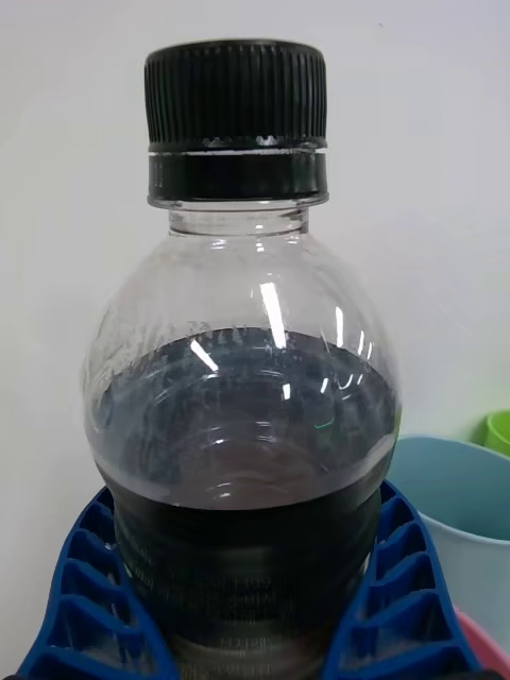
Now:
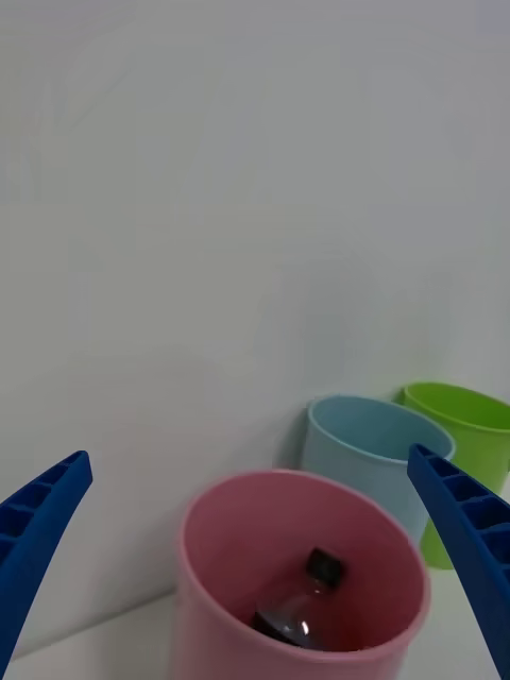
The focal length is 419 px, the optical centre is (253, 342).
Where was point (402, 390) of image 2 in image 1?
[484, 420]
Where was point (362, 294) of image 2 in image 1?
[430, 316]
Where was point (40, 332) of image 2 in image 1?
[40, 398]
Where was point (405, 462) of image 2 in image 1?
[502, 540]
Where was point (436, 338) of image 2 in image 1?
out of view
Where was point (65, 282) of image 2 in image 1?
[65, 338]
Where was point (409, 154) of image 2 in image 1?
[483, 141]
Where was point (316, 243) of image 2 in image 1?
[370, 261]
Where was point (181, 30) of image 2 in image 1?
[187, 17]
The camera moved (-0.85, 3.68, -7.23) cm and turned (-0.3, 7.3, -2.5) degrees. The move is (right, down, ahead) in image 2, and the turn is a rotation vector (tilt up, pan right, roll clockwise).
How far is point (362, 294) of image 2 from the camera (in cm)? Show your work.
Same point in image 1: (430, 316)
Lens distortion: small
With the camera's turn undone = (430, 316) rotated by (0.3, -7.3, 2.5) degrees = (371, 321)
Parallax in y = 321 - 294 = 27 px
Pixels from centre = 321 - 342 = -21 px
Depth = (focal length * move down - pixels from centre * move ahead) / parallax = (419 * 3.68 - (-21) * (-7.23)) / 27 = (1541.92 - 151.83) / 27 = 1390.09 / 27 = 51.5 cm
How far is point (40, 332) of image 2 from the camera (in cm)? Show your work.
Same point in image 1: (40, 398)
Lens distortion: small
With the camera's turn undone = (40, 398) rotated by (0.3, -7.3, 2.5) degrees = (-35, 389)
Parallax in x = -35 - 40 = -75 px
Pixels from centre = -35 - 253 = -288 px
Depth = (focal length * move right - pixels from centre * move ahead) / parallax = (419 * (-0.85) - (-288) * (-7.23)) / (-75) = (-356.15 - 2082.24) / (-75) = -2438.39 / (-75) = 32.5 cm
